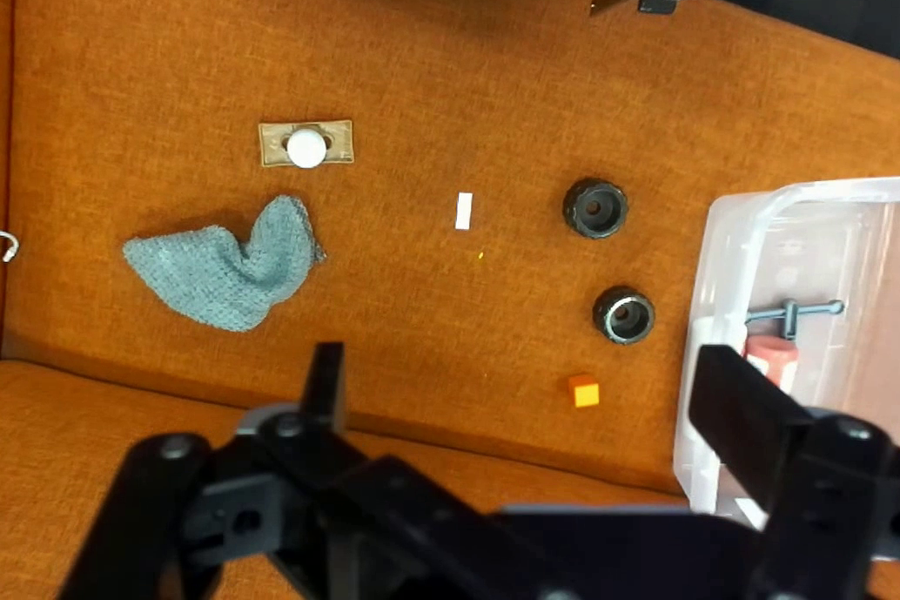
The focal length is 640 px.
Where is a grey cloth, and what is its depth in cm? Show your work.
Location: (225, 270)
Edge pixels: (214, 225), (246, 331)
Size in the image = √((246 − 214)² + (331 − 225)²) = 111 px
Real size ≈ 10.6 cm
Depth = focal length × real size ÷ size in the image = 640 × 10.6 ÷ 111 = 61.1 cm
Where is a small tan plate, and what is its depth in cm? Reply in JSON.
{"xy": [275, 144], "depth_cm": 62.9}
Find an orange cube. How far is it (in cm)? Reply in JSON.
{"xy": [583, 391], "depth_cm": 71.3}
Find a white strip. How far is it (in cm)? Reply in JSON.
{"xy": [464, 210], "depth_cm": 66.7}
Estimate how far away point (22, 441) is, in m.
0.581
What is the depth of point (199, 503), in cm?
10.2
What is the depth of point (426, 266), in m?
0.681
